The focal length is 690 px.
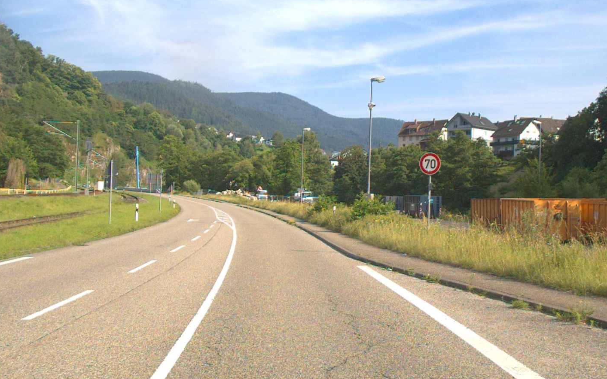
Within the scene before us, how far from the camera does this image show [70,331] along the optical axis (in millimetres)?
8530

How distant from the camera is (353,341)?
7.96m

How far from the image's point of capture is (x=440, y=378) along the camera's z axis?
20.2ft

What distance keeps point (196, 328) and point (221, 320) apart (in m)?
0.72

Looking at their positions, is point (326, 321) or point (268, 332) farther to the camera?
point (326, 321)

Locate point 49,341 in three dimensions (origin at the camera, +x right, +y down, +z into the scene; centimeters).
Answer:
(-291, 166, 799)

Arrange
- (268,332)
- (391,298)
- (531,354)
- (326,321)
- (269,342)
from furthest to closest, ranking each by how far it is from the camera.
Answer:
1. (391,298)
2. (326,321)
3. (268,332)
4. (269,342)
5. (531,354)

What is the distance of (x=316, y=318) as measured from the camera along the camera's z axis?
9572 millimetres

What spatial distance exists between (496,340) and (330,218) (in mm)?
29432

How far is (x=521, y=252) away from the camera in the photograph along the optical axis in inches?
554

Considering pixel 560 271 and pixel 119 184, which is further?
pixel 119 184

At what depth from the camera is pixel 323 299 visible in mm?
11325

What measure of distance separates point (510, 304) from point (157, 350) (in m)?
5.79

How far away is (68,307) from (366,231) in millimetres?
17285

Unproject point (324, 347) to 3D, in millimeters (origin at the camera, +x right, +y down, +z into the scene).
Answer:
(237, 1651, 7582)

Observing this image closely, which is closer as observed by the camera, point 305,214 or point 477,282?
point 477,282

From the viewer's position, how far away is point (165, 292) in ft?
40.9

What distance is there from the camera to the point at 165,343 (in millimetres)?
7946

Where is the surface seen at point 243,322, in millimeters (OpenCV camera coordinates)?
(-800, 1699, 9260)

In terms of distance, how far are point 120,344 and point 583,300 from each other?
22.9ft

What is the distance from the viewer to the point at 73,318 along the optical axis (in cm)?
958

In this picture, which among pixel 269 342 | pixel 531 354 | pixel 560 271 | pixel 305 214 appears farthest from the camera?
pixel 305 214

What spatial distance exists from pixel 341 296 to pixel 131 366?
5604 mm
